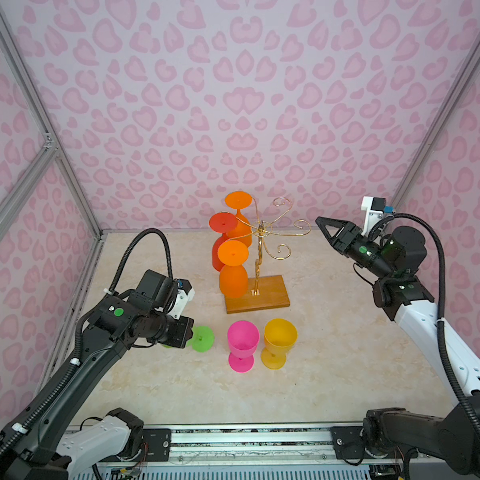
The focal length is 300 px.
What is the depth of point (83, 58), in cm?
79.6
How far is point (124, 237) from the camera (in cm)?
121.5
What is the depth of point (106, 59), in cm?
80.4
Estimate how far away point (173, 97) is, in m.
0.873
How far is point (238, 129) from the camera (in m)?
0.949
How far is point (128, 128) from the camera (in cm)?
93.9
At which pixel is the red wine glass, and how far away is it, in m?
(224, 223), 0.778 m
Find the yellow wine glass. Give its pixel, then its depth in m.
(280, 337), 0.829 m
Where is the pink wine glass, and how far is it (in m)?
(243, 335), 0.820 m
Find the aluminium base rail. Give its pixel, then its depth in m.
(288, 449), 0.745 m
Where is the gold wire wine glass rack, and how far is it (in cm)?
(262, 230), 78.8 cm
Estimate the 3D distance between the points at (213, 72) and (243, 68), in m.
0.086
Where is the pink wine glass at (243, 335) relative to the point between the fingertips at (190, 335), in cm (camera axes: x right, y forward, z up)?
13.4, 8.8, -2.6
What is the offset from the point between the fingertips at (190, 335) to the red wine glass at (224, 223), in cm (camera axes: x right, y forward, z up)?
8.3, 4.6, 27.8
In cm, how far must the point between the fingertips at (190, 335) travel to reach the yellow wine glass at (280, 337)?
25.8
